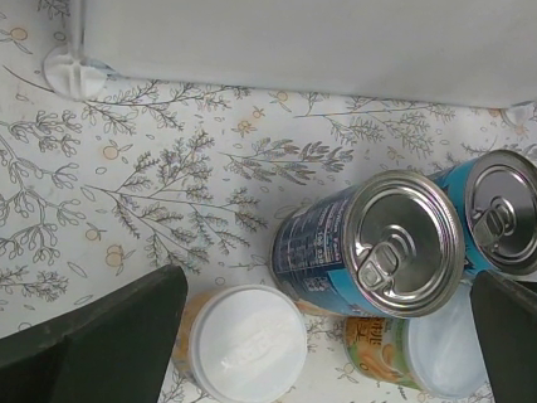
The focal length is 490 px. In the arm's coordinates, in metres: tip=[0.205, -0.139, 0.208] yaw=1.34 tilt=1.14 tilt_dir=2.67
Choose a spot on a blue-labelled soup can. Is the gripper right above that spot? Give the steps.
Blue-labelled soup can: pixel (375, 249)
Spot straight below the gripper: (209, 297)
Error right in the image ≈ 0.081 m
Error up in the image ≈ 0.027 m
Image right, in the arm's axes = (cos(yaw), sin(yaw)) = (cos(1.34), sin(1.34)) = (0.229, 0.973)
Image up, in the arm's axes = (-sin(yaw), cos(yaw)) = (-0.973, 0.229)
Move = error right × image right + error up × image up = 0.081 × (0.229, 0.973) + 0.027 × (-0.973, 0.229) = (-0.008, 0.085) m
Target = tip + move = (0.205, -0.139) + (-0.008, 0.085) = (0.197, -0.054) m
Distance to move = √((-0.008)² + 0.085²) = 0.085 m
Lined up (within 0.02 m)? 0.085 ≥ 0.02, so no
